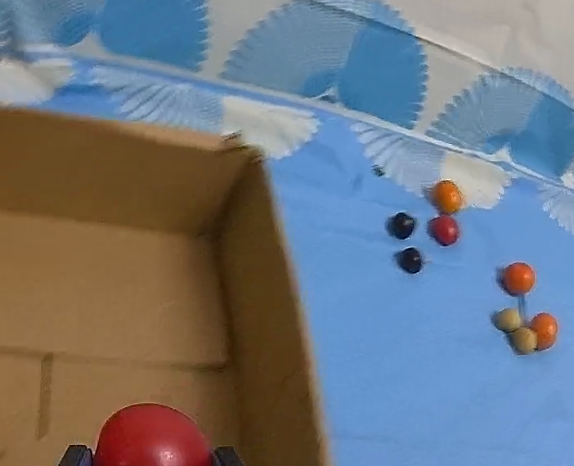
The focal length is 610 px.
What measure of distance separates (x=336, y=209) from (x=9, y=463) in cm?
42.7

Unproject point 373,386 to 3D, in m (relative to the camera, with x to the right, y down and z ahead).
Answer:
(0.076, 0.127, 0.501)

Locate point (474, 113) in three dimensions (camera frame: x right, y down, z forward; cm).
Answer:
(26.9, -17.1, 82.2)

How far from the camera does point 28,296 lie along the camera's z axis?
405 millimetres

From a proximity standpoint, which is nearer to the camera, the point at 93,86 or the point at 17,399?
the point at 17,399

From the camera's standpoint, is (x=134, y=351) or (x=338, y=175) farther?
(x=338, y=175)

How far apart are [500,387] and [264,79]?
1.448ft

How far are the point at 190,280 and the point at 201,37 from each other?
13.37 inches

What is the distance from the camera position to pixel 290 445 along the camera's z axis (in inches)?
12.72

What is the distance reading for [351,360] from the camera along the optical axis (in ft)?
1.680

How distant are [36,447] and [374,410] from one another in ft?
0.897

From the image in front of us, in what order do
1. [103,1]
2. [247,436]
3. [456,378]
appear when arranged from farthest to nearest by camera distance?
[103,1] → [456,378] → [247,436]

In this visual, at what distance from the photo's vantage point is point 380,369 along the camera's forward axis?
1.695 ft

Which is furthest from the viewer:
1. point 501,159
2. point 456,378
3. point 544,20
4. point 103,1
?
point 501,159

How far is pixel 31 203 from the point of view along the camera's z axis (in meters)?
0.450

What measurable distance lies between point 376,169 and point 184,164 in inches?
12.96

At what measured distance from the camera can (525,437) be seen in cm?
52.3

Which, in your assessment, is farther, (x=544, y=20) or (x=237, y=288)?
(x=544, y=20)

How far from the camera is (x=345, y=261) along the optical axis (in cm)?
59.7

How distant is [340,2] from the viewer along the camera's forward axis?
2.292 ft

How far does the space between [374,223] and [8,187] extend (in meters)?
0.378

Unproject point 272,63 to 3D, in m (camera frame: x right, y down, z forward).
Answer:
(-0.012, -0.206, 0.721)

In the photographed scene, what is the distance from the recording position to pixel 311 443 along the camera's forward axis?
301 millimetres
